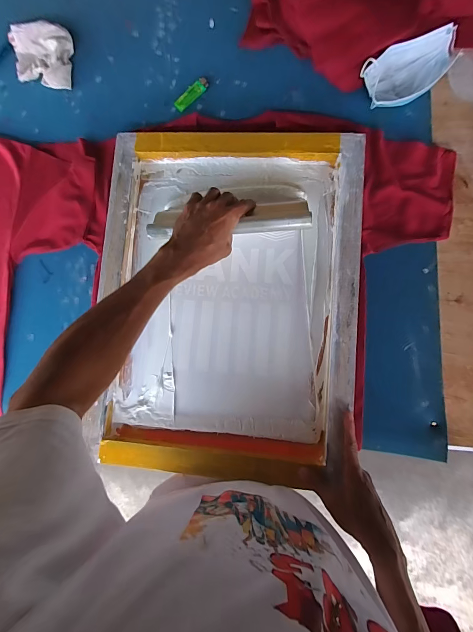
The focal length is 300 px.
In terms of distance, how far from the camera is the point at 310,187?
562mm

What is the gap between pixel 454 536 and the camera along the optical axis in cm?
131.2

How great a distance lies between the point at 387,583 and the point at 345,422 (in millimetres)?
195

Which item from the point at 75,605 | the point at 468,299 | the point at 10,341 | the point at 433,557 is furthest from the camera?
the point at 433,557

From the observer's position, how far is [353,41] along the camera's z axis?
0.524m

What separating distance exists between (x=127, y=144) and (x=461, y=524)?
1.853 meters

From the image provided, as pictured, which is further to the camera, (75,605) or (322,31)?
(322,31)

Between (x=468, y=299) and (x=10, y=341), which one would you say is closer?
(x=468, y=299)

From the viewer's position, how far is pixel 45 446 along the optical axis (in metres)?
0.252

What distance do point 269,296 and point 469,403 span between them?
38.1cm

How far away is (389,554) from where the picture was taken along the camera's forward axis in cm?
39.1

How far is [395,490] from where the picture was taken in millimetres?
1356

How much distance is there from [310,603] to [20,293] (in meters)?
0.662

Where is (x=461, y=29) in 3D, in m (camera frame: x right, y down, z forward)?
(0.435, -0.553, 0.583)

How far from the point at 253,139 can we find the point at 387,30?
28.1 cm

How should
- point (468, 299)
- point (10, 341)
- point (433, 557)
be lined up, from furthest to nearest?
point (433, 557)
point (10, 341)
point (468, 299)

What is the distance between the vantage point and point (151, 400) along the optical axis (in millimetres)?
553

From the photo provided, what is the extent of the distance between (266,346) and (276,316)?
5.8 centimetres

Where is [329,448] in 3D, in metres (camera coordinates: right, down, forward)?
(0.149, 0.212, 0.483)

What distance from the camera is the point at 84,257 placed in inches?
23.62

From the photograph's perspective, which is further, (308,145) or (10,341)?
(10,341)

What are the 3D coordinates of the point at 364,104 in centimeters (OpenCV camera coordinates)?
(23.7, -39.1, 55.7)

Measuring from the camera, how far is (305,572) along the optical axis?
26.1 cm
